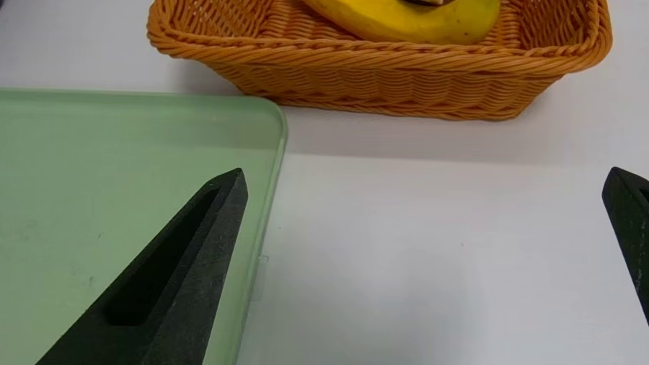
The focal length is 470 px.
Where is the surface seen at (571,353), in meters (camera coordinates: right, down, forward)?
(0.140, 0.097, 0.245)

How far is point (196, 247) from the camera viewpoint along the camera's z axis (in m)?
0.096

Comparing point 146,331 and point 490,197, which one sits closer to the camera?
point 146,331

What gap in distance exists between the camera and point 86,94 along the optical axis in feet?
1.326

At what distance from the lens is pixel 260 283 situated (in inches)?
11.73

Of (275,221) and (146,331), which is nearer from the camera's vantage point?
(146,331)

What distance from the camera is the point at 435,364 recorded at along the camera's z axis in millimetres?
253

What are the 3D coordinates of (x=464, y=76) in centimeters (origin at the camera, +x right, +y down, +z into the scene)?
(8.8, -6.7, 29.1)

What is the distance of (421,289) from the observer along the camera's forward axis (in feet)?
0.921

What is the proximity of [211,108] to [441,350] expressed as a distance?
25.1 cm

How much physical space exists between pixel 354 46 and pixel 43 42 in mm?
335

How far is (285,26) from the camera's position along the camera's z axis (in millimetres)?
423

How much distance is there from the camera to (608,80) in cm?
36.3

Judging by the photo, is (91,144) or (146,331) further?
(91,144)

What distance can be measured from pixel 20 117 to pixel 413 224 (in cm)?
32.6

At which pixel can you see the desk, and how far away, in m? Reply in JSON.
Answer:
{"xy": [458, 266], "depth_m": 0.286}

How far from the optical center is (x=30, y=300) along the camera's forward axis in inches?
12.19

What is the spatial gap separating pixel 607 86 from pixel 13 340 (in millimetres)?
452
